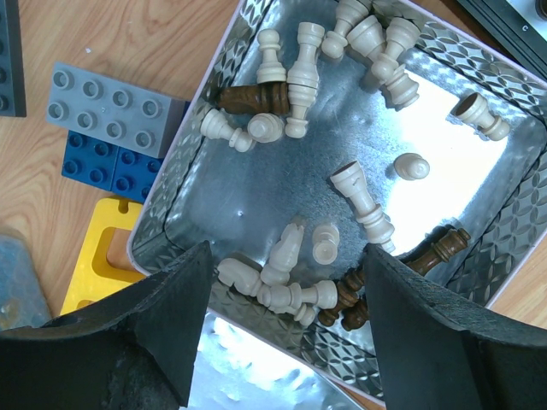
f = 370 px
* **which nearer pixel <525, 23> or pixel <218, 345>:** pixel <525, 23>
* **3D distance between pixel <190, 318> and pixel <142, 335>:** 3.9 cm
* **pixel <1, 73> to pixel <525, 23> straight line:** 28.5 cm
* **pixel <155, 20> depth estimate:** 21.7 cm
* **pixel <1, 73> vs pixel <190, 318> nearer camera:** pixel <190, 318>
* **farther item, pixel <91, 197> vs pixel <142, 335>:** pixel <91, 197>
